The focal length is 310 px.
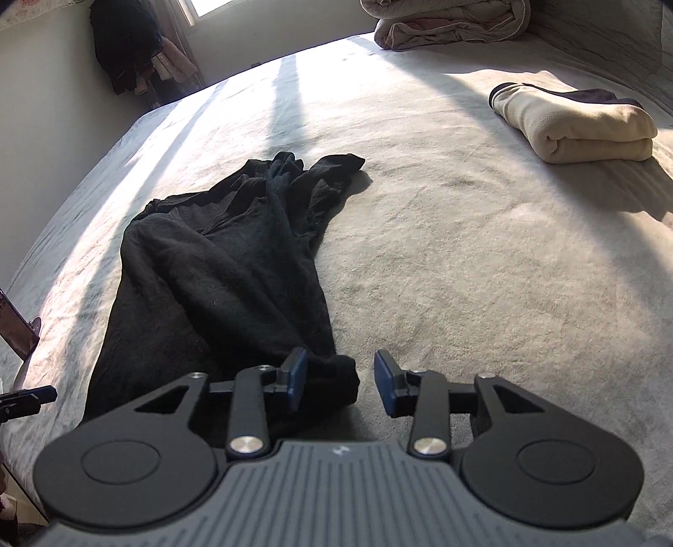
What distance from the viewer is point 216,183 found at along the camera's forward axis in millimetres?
458

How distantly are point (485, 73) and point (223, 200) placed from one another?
1.739ft

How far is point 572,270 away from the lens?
19.3 cm

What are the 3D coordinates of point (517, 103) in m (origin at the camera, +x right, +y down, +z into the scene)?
(0.216, -0.213, 0.288)

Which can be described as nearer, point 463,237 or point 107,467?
point 107,467

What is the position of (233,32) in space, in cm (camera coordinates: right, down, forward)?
(-83.6, -196.7, 180.2)

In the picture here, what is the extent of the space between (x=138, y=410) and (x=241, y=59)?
2.746m

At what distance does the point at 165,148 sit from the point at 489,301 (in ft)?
2.999

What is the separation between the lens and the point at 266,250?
26.0cm

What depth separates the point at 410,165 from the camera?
331mm

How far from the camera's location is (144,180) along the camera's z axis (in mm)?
623

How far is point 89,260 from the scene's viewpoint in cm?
46.8

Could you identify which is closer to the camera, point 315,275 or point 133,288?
point 315,275

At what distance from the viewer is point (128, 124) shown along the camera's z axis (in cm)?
192.6

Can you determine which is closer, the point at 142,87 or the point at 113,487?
the point at 113,487

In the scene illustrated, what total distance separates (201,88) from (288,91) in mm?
2091

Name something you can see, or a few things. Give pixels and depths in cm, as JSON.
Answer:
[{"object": "folded cream garment", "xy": [580, 126], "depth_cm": 22.5}]

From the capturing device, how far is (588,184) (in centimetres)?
23.7
